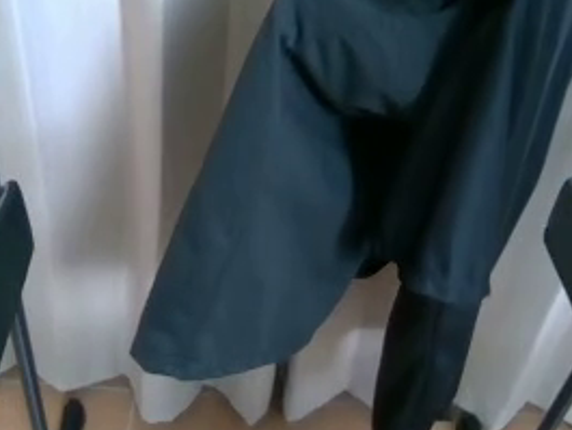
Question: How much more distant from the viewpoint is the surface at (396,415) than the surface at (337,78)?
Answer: 0.321 m.

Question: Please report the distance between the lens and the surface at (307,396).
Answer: 1.302 m.

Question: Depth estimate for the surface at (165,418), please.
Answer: 1.293 m.

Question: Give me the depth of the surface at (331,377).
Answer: 1.303 m.

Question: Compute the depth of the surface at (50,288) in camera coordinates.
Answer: 1.104 m.

